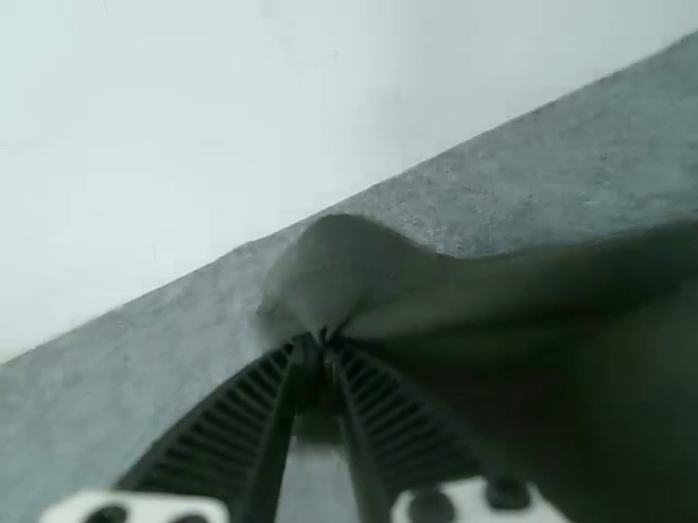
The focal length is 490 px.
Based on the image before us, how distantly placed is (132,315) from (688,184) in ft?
1.479

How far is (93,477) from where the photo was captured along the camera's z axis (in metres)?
0.373

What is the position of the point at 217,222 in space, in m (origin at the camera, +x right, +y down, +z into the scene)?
(-0.109, -0.033, 0.414)

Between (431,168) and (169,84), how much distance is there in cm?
21.3

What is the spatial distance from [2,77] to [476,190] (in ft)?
1.054

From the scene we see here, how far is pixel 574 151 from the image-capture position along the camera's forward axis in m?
0.375

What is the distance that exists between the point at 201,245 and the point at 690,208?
1.205 feet

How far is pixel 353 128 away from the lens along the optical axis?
1.244ft

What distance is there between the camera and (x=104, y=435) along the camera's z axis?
15.37 inches

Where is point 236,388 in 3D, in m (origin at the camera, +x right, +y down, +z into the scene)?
(-0.024, 0.027, 0.107)

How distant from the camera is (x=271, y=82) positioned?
33.1 cm

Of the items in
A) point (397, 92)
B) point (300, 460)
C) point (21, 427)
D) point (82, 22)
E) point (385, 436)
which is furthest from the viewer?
point (21, 427)

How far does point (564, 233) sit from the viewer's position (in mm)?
343

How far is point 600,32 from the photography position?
0.371 metres

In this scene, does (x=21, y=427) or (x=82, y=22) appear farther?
(x=21, y=427)

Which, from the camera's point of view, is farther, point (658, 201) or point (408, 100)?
point (408, 100)

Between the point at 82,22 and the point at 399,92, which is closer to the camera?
the point at 82,22

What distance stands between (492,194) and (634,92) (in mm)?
137

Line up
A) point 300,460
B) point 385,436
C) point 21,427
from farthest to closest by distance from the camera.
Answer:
point 21,427, point 300,460, point 385,436

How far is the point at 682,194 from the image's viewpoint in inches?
12.94

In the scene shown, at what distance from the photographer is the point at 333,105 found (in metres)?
0.359

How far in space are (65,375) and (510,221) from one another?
15.71 inches

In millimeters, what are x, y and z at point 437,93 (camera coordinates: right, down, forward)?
(69, -129, 376)
